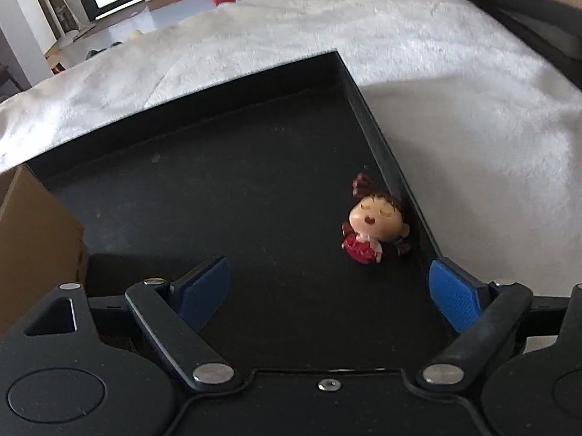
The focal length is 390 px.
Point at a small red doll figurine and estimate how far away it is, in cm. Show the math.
Position in the image: (375, 220)
Endpoints: (375, 189), (375, 260)
Size in the image = 260 - 189 = 71 px
Actual size ≈ 4.1 cm
Depth = focal length × actual size / size in the image = 390 × 4.1 / 71 = 22.5 cm
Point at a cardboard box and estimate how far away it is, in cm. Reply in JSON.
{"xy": [5, 223], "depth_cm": 17.0}
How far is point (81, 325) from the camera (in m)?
0.06
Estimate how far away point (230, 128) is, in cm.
34.2
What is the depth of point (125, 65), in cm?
56.2
